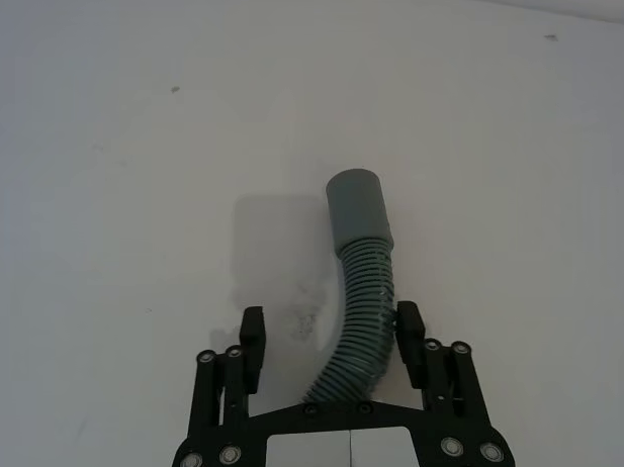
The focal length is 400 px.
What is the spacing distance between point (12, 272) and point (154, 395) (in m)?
0.106

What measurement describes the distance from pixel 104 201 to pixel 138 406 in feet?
0.379

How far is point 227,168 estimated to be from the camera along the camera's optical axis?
0.237m

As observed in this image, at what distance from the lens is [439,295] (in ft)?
0.681

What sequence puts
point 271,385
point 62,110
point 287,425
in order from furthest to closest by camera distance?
point 62,110 > point 271,385 > point 287,425

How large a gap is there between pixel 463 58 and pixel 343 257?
0.604 feet

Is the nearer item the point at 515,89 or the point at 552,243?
the point at 552,243

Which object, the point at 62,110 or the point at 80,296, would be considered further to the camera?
the point at 62,110

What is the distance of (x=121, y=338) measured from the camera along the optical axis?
0.196 m

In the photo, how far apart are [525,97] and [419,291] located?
15.7cm

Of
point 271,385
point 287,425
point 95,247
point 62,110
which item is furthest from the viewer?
point 62,110

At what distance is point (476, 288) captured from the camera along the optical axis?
0.210m

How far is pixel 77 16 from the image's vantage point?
285 millimetres

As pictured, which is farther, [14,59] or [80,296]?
[14,59]

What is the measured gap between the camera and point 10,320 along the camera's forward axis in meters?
0.201

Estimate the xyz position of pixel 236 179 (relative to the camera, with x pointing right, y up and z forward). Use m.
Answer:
(-0.045, 0.032, 0.234)

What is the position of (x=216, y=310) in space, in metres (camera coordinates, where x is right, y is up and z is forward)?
(-0.048, -0.039, 0.202)

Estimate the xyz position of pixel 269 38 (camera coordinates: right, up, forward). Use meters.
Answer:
(-0.030, 0.136, 0.277)

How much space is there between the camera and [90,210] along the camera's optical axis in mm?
226

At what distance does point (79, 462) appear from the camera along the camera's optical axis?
17.4 cm

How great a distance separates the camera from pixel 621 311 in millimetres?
206

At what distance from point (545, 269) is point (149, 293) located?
21.2cm

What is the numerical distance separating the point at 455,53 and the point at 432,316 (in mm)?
188
